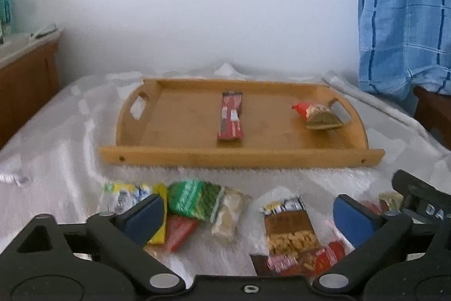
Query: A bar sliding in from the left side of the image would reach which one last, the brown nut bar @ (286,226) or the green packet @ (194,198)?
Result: The brown nut bar.
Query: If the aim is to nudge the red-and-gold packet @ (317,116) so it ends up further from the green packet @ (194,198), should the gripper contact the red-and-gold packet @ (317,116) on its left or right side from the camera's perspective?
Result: Left.
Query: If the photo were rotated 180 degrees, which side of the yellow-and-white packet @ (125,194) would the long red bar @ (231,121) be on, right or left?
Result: Left.
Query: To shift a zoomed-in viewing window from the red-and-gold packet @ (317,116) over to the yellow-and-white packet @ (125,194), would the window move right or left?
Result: Left.
